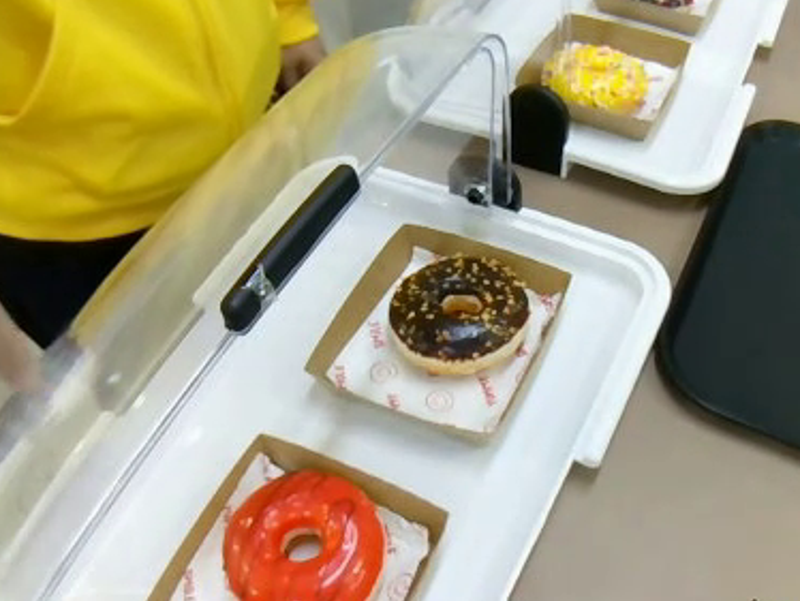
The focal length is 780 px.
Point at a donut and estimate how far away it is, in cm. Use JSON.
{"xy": [317, 593], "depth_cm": 39.7}
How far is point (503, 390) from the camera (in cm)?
49.7
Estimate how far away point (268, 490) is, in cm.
42.8
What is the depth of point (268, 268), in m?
0.298
